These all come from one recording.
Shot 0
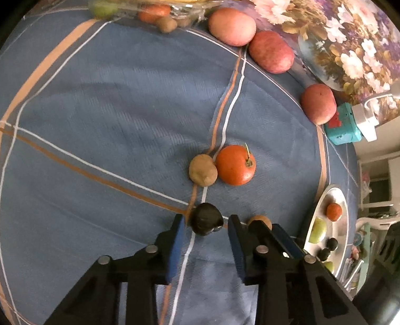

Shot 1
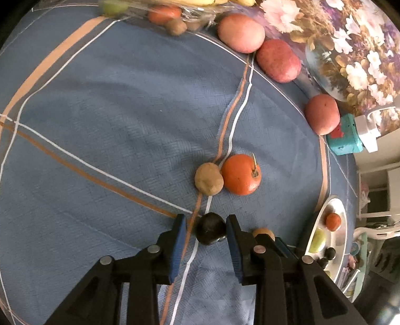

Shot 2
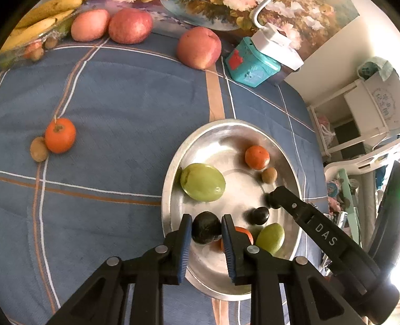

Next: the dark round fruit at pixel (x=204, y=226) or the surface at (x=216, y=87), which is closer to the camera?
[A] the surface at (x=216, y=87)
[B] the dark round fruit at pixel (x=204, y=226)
B
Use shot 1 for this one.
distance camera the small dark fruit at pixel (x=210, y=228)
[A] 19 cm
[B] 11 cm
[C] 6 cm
B
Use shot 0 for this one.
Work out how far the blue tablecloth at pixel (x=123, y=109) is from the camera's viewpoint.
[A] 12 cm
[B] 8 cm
A
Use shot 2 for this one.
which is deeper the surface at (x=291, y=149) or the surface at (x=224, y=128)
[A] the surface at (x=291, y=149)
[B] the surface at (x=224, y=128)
A
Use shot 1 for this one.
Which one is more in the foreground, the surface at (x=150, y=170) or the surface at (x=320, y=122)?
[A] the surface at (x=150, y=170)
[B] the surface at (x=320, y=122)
A
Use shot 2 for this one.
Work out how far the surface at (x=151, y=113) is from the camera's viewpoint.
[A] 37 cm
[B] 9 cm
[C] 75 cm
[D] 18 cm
D
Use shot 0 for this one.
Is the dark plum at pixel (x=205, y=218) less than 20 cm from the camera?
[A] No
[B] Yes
B
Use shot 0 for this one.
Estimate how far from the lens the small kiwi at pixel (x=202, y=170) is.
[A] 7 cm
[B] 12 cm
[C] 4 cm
B
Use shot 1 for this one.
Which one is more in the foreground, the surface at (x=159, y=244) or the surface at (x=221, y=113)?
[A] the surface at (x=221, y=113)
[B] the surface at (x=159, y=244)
B
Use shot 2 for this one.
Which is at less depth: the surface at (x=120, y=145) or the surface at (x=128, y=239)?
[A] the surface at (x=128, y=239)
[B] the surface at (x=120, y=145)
A
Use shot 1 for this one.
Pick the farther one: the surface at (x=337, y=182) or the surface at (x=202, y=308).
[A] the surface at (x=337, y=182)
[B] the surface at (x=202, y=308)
A
